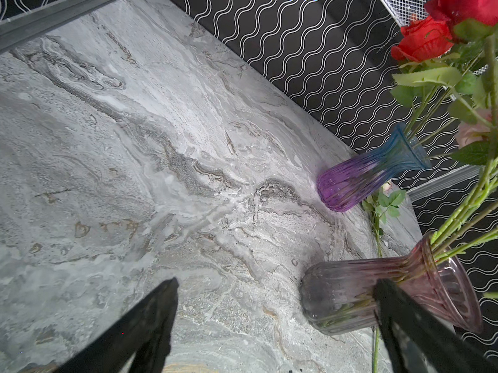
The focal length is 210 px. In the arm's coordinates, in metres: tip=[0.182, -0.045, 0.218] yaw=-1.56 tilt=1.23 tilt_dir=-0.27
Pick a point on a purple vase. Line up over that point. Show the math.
Purple vase: at (365, 175)
Spot straight below the gripper: (162, 326)
Gap right in the image ≈ 0.296 m
Gap up in the image ≈ 0.259 m
Image right, in the arm's axes = (cos(yaw), sin(yaw)) = (cos(-1.56), sin(-1.56)) = (0.011, -1.000)
Image up, in the arm's axes = (-sin(yaw), cos(yaw)) = (1.000, 0.011)
Move = gap right · image right + gap up · image up = 0.296 · (0.011, -1.000) + 0.259 · (1.000, 0.011) = (0.262, -0.293) m
Target = tip + move = (0.182, -0.045) + (0.262, -0.293) = (0.444, -0.338) m
Distance to move = √(0.262² + (-0.293)²) = 0.393 m
Lined up before moving (within 0.02 m)? 0.393 ≥ 0.02, so no
